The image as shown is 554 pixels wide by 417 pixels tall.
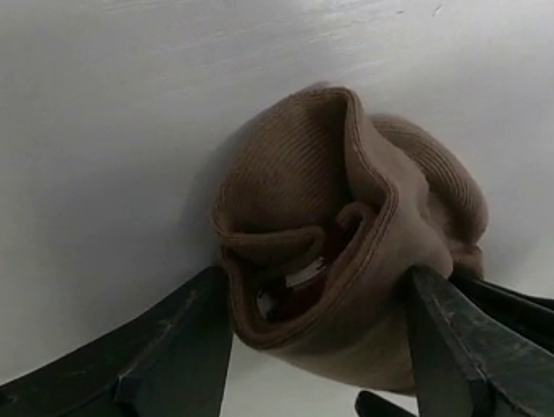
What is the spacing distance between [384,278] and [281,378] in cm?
6.7

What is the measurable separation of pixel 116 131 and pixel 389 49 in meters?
0.06

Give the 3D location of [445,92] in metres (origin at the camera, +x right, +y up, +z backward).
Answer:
(0.042, 0.029, -0.155)

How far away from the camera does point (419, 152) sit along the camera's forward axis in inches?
5.93

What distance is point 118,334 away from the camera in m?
0.10

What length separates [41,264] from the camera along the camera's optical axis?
0.426ft

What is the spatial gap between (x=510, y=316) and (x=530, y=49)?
70mm

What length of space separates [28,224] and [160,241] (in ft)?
0.09

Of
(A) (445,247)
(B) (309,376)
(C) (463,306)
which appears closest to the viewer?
(C) (463,306)

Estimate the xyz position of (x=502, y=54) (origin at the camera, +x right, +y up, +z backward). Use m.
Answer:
(0.057, 0.039, -0.157)

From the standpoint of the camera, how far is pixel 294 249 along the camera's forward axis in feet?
0.45

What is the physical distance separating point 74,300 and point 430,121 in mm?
93

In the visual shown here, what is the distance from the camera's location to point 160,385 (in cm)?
9.4

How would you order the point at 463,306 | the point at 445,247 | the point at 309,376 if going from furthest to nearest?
the point at 309,376, the point at 445,247, the point at 463,306

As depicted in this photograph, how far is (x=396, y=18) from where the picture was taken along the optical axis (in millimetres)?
136

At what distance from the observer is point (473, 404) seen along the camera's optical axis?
0.242ft

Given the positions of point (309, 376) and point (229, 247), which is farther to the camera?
point (309, 376)

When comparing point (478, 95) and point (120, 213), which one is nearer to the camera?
point (120, 213)

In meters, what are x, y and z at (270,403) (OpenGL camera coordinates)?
(-0.002, -0.057, -0.190)

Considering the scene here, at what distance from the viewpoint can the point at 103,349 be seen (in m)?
0.10

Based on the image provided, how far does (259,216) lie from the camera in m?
0.14

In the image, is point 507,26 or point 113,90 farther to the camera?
point 507,26

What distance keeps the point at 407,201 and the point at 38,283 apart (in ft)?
0.25
